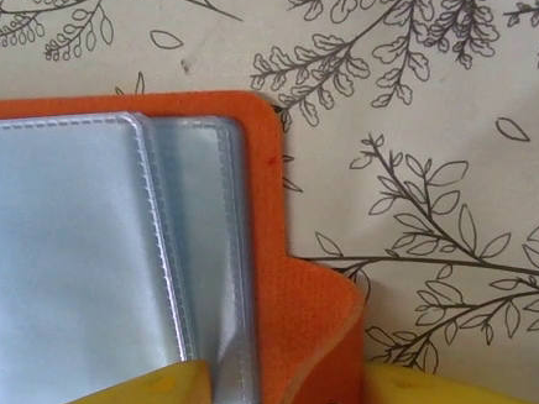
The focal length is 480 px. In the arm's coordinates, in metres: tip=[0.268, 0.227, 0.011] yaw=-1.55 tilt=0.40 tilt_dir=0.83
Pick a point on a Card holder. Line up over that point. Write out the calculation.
Card holder: pixel (33, 242)
Where the gripper would land: (285, 380)
Gap right in the image ≈ -0.052 m
Gap up in the image ≈ 0.026 m
Image right, in the arm's axes = (cos(yaw), sin(yaw)) = (cos(-1.55), sin(-1.55)) = (0.021, -1.000)
Image up, in the arm's axes = (-sin(yaw), cos(yaw)) = (1.000, 0.021)
Move = gap right × image right + gap up × image up = -0.052 × (0.021, -1.000) + 0.026 × (1.000, 0.021) = (0.025, 0.053) m
Goal = tip + move = (0.268, 0.227) + (0.025, 0.053) = (0.293, 0.280) m
Length of the move = √(0.025² + 0.053²) = 0.059 m
Already lined up (within 0.02 m)? 0.059 ≥ 0.02, so no
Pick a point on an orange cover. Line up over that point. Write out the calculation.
Orange cover: pixel (308, 307)
Where the gripper would land: (285, 380)
Gap right in the image ≈ 0.004 m
Gap up in the image ≈ 0.016 m
Image right, in the arm's axes = (cos(yaw), sin(yaw)) = (cos(-1.55), sin(-1.55)) = (0.021, -1.000)
Image up, in the arm's axes = (-sin(yaw), cos(yaw)) = (1.000, 0.021)
Move = gap right × image right + gap up × image up = 0.004 × (0.021, -1.000) + 0.016 × (1.000, 0.021) = (0.016, -0.004) m
Goal = tip + move = (0.268, 0.227) + (0.016, -0.004) = (0.284, 0.223) m
Length of the move = √(0.016² + (-0.004)²) = 0.016 m
Already lined up (within 0.02 m)? 0.016 < 0.02, so yes
